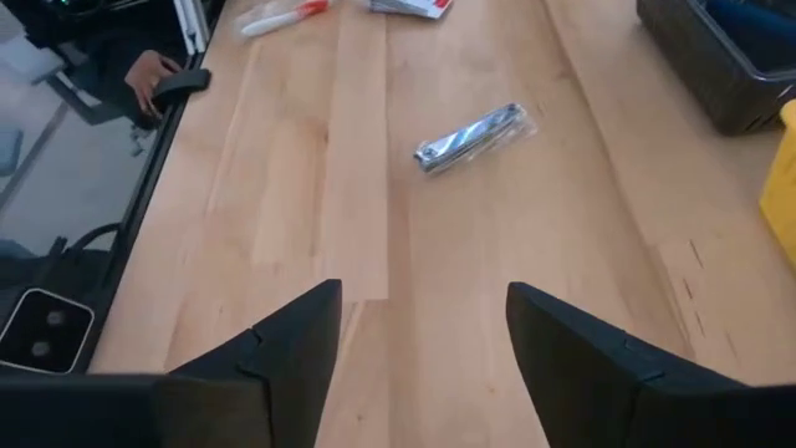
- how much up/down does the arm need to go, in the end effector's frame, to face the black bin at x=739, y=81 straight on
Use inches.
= up: 2.1
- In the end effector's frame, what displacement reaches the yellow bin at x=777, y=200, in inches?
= right: 6.7, then up: 0.0, then forward: 3.3
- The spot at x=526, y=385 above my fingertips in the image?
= no
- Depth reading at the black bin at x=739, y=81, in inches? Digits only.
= 7.7
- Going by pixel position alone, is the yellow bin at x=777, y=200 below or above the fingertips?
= above
